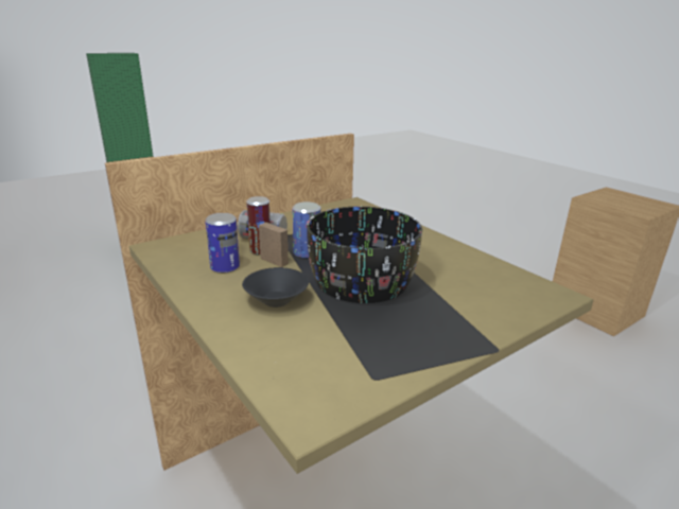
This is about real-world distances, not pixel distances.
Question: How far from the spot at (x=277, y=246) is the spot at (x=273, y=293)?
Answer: roughly 14.3 cm

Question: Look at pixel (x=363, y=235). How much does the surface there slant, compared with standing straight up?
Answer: roughly 9°

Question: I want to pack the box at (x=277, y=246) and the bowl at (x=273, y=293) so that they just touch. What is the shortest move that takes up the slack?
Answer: roughly 8.4 cm

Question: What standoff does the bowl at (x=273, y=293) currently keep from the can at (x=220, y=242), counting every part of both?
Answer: roughly 9.9 cm

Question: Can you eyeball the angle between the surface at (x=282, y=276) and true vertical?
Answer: roughly 43°

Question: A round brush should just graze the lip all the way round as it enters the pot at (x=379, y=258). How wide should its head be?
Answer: roughly 23.2 cm

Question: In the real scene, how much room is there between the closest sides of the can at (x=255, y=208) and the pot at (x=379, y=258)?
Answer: roughly 13.5 cm

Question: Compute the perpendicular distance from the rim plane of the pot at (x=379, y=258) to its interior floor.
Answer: roughly 12.8 cm

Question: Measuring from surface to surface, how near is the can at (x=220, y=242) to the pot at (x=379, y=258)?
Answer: roughly 16.2 cm

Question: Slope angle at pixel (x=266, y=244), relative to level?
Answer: roughly 90°

